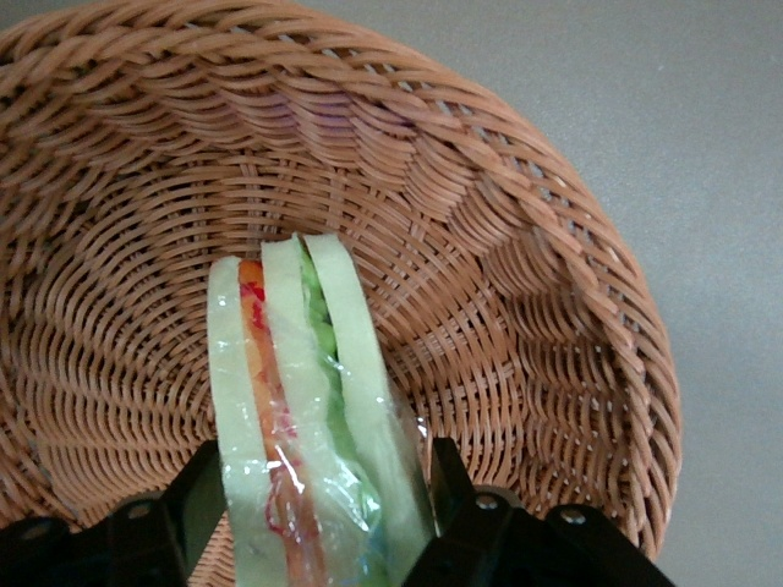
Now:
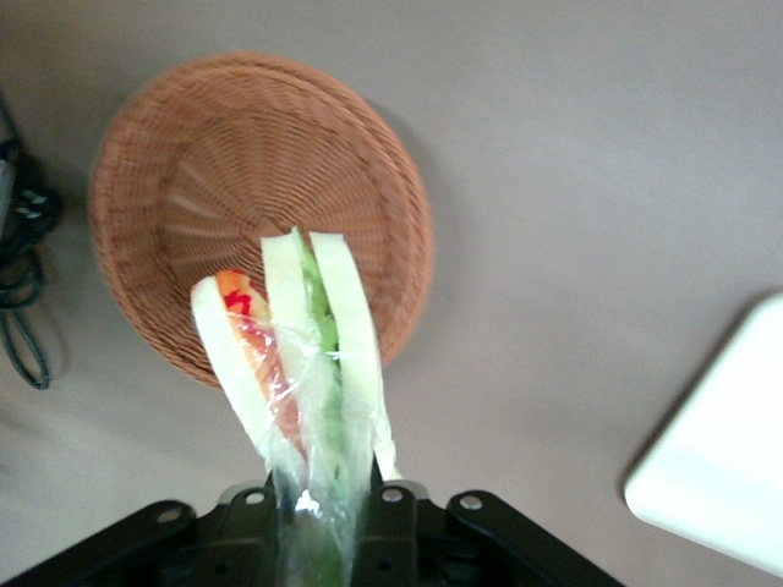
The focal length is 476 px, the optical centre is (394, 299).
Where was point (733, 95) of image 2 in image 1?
out of view
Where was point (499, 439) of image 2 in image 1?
out of view
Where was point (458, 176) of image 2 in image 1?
[681, 348]
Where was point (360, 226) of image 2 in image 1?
[466, 428]
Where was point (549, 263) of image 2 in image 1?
out of view
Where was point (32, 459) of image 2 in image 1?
out of view
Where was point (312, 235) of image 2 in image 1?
moved
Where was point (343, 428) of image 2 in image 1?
moved
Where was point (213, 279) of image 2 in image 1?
moved
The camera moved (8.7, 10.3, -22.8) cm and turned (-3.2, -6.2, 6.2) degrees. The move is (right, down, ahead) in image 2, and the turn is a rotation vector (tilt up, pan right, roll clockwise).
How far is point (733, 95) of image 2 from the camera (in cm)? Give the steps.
Match in image 1: out of view, so can't triangulate
Estimated depth ≈ 36.8 cm
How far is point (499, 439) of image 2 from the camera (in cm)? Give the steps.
Match in image 1: out of view, so can't triangulate
Estimated depth ≈ 49.4 cm
